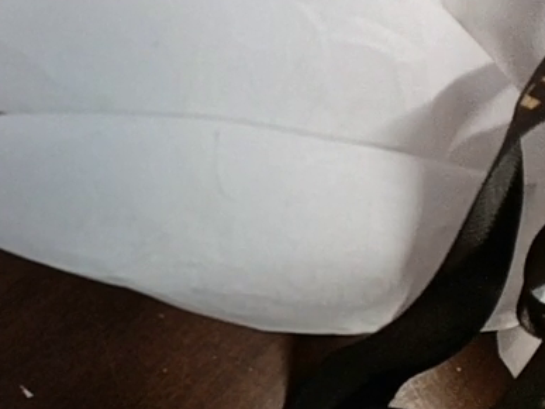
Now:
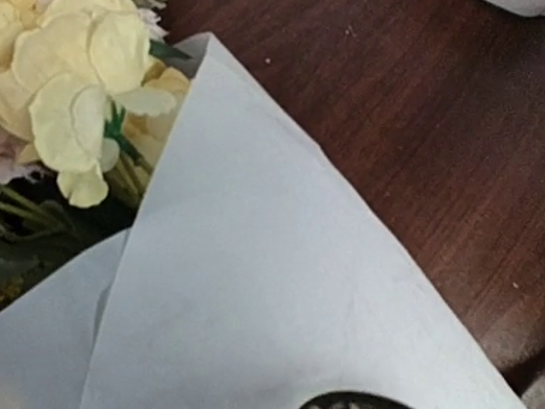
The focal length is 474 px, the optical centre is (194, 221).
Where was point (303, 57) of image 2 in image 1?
out of view
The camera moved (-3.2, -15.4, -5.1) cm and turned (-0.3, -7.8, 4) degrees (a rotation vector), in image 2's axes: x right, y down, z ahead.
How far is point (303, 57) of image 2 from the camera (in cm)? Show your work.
In image 1: out of view, so can't triangulate
Estimated depth ≈ 23.7 cm
